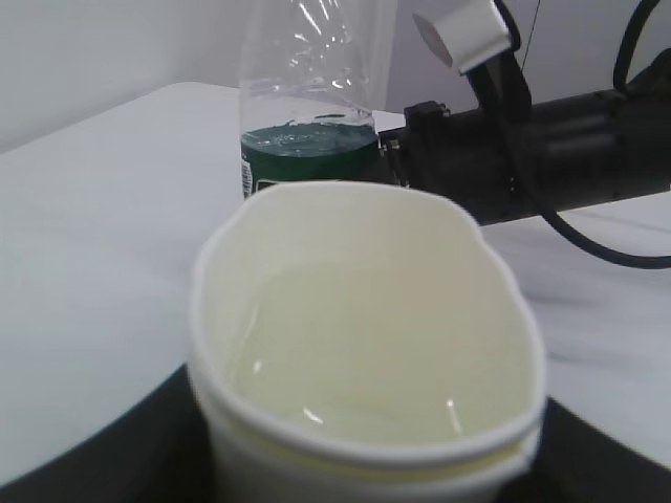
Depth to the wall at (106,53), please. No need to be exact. 52 centimeters
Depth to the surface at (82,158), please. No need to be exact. 43 centimeters
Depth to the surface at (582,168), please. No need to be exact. 24 centimeters
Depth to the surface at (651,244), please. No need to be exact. 37 centimeters
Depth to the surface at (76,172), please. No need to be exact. 40 centimeters
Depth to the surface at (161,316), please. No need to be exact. 27 centimeters
